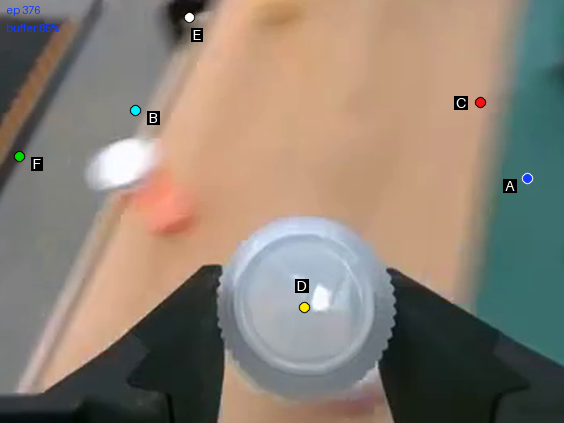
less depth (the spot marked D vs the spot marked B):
The spot marked D
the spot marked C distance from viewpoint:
287 mm
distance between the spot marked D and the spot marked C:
238 mm
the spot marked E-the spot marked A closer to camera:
The spot marked A
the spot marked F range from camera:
1677 mm
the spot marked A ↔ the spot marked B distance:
1451 mm
